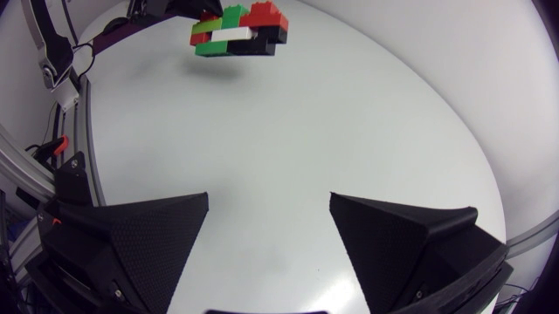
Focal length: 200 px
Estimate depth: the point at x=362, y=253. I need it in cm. 7.4 cm.
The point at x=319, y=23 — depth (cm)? 59.0 cm.
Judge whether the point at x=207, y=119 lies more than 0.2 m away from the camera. Yes.
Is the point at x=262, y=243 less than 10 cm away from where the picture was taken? No.
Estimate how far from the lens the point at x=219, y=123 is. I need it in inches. 12.2 in.
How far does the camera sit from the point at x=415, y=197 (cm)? 27.3 cm.
